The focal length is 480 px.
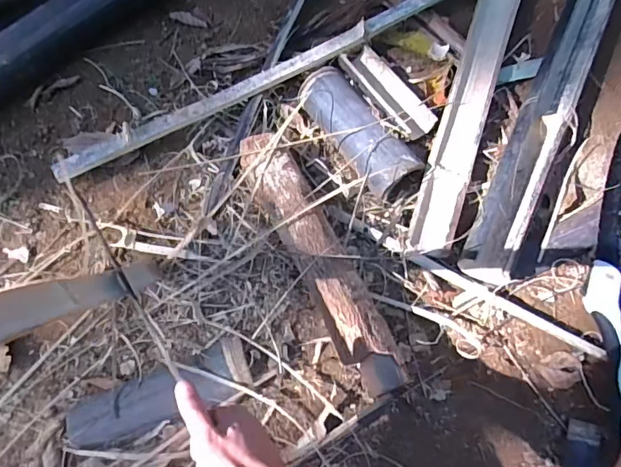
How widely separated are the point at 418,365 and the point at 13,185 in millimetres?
717

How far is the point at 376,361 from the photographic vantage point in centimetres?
61.3

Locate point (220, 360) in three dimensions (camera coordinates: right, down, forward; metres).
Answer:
(-0.124, 0.175, 0.656)

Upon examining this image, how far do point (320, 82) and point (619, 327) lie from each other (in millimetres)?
580

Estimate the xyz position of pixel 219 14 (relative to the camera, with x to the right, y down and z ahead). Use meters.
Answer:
(-0.182, -0.437, 0.955)

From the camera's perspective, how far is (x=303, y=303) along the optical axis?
28.01 inches

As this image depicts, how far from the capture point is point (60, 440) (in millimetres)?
630

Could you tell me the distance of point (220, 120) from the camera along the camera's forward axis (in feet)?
2.787

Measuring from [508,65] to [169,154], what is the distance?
62.3cm

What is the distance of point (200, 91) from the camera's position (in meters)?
0.883

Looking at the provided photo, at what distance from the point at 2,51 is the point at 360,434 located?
0.841 m

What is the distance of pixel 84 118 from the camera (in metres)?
0.867

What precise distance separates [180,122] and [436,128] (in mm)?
431

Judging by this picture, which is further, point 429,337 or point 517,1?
point 517,1

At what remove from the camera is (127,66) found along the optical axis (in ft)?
2.995

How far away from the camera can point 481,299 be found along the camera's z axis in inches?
27.64

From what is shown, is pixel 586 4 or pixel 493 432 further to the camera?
pixel 586 4

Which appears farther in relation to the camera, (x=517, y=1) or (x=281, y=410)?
(x=517, y=1)

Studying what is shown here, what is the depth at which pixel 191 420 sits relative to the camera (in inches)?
17.14

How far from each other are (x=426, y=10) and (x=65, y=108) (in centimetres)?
69.7

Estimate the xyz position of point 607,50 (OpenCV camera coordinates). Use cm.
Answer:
(50.6, -31.1, 81.4)
